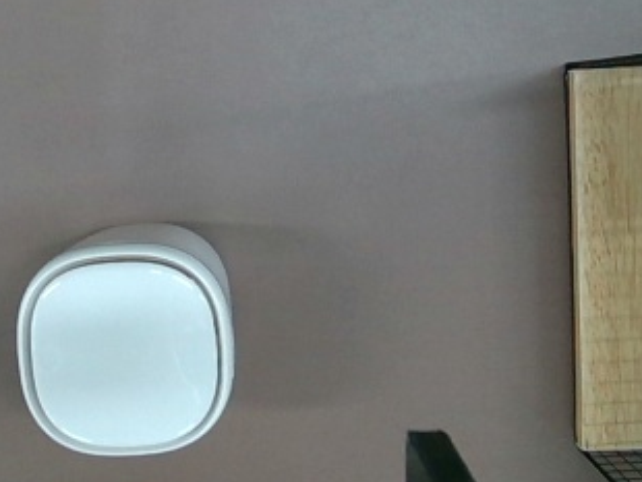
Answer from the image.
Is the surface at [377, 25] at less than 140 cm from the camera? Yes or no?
yes
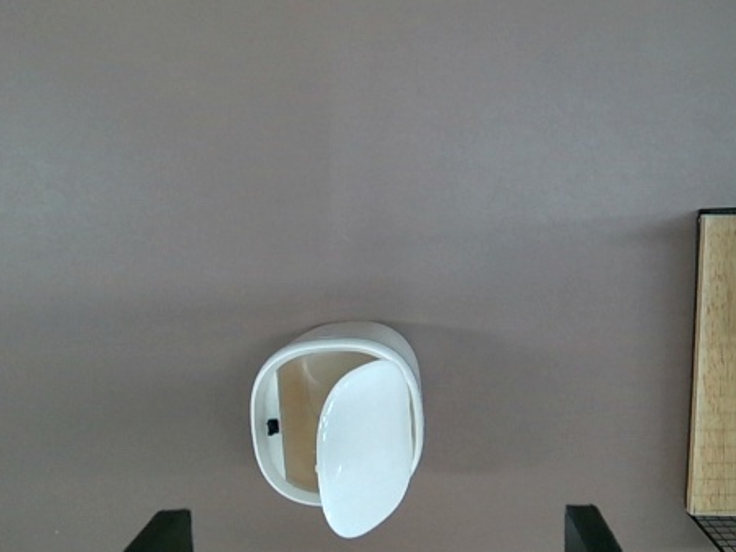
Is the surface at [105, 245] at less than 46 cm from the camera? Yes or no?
no
